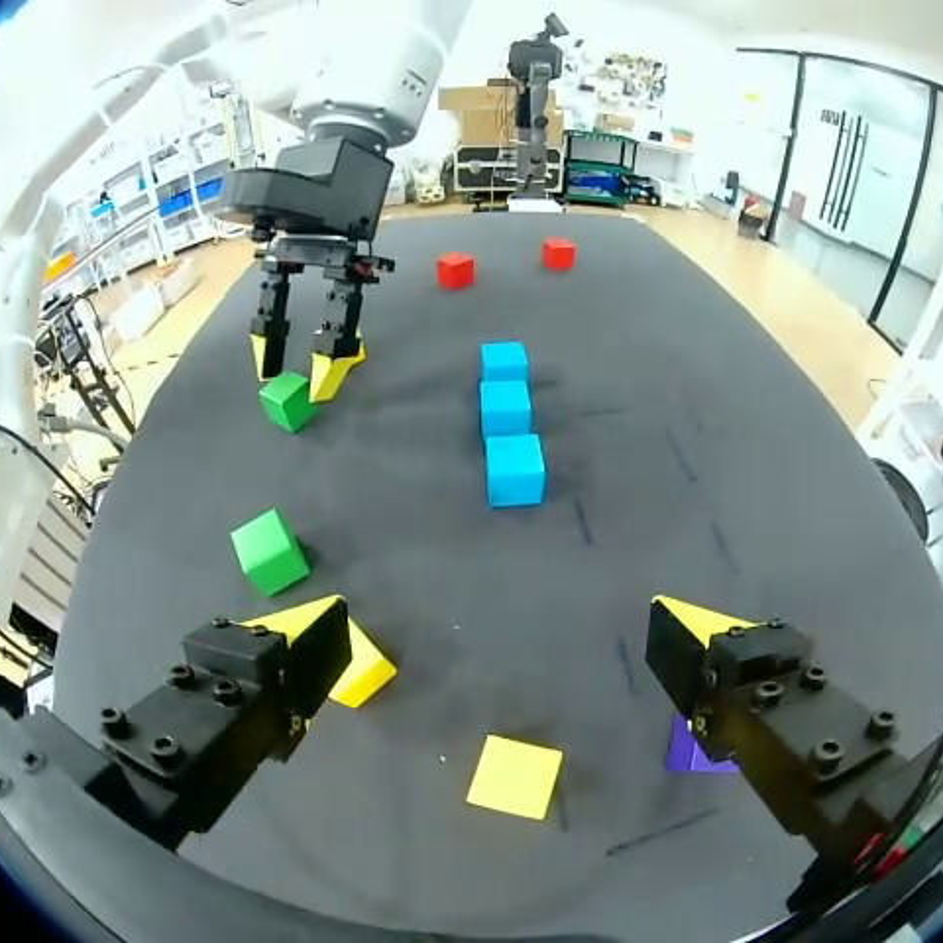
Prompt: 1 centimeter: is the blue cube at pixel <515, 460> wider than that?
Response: Yes.

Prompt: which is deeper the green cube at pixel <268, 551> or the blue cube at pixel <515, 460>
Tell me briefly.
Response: Looks like the blue cube.

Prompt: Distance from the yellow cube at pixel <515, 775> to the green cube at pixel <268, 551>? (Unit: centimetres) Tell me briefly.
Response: Around 15.4 centimeters, point to point.

